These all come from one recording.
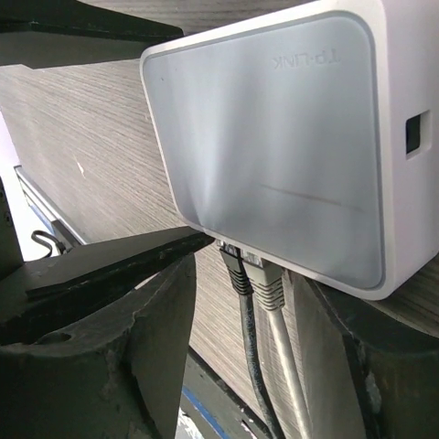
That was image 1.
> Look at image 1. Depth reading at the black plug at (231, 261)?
16.0 cm, roughly.
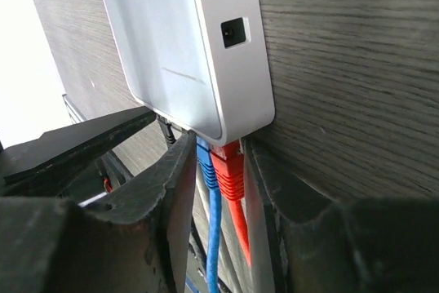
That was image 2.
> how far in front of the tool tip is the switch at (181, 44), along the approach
Looks like 1.2 cm.
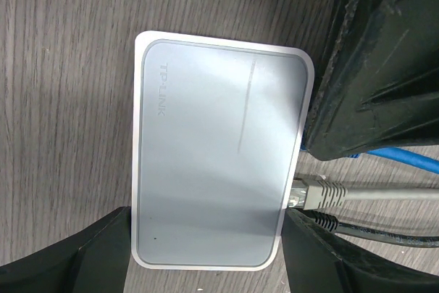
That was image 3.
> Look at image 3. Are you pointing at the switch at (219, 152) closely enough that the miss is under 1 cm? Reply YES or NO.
NO.
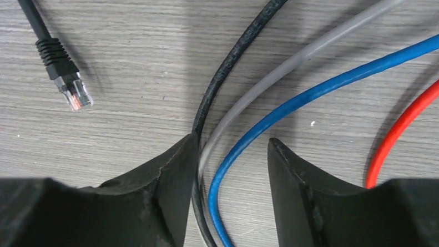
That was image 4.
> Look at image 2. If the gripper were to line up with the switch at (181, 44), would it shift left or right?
Left, I think.
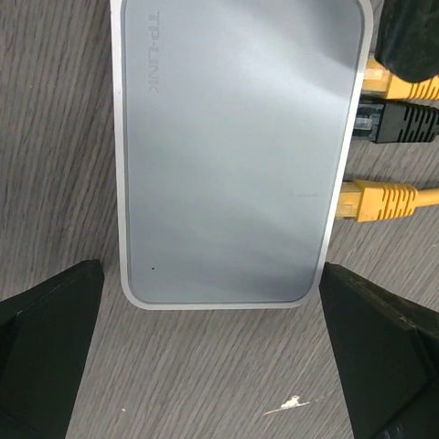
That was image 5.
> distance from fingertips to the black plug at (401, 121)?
About 8.3 cm straight-line.
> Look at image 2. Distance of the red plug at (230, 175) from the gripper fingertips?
roughly 1.4 cm
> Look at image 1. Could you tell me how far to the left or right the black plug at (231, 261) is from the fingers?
Best guess: 0.4 cm to the left.
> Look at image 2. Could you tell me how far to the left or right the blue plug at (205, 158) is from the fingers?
0.6 cm to the left, approximately.
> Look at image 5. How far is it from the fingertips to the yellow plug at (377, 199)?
The gap is 6.6 cm.
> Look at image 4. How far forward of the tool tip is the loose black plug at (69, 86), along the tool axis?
Roughly 1.9 cm.
